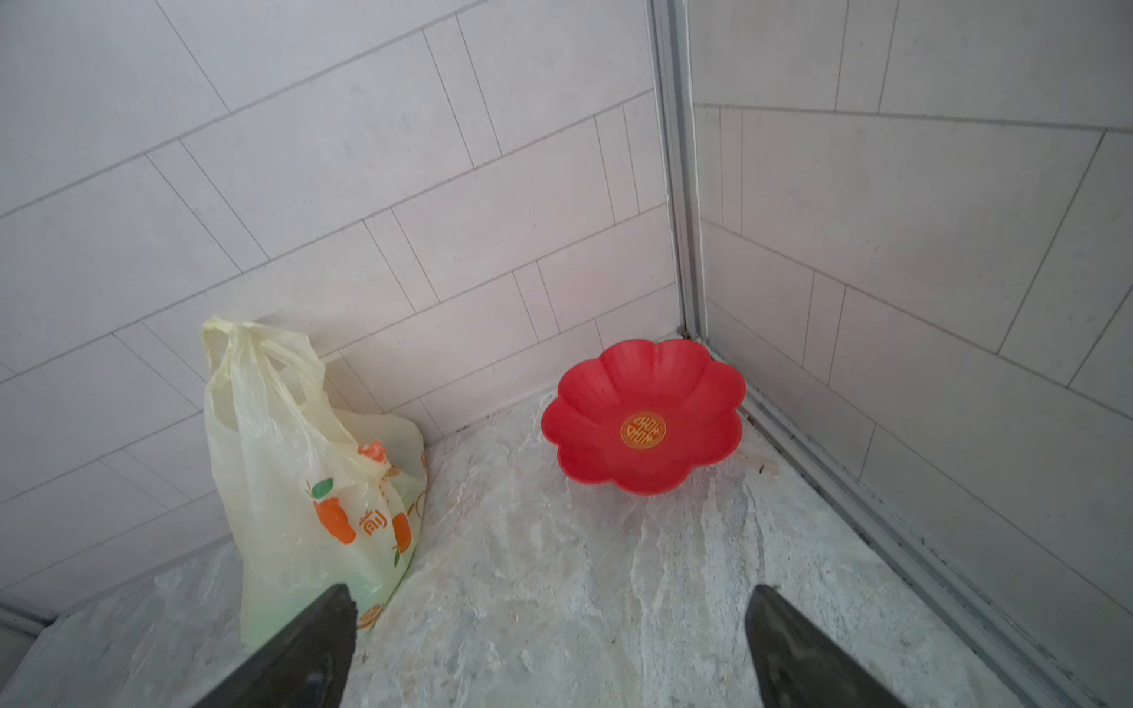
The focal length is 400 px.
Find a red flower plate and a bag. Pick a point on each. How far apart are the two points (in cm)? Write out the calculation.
Red flower plate: pixel (643, 419), depth ≈ 54.7 cm
Bag: pixel (320, 473), depth ≈ 43.1 cm
Offset in the image plane ≈ 37.9 cm
Depth offset = 54.7 − 43.1 = 11.6 cm
Straight-line distance = √(offset in the image plane² + depth offset²) = √(37.9² + 11.6²) = 39.6 cm
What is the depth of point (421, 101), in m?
0.447
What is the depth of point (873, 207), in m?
0.314
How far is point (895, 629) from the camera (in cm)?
31.5
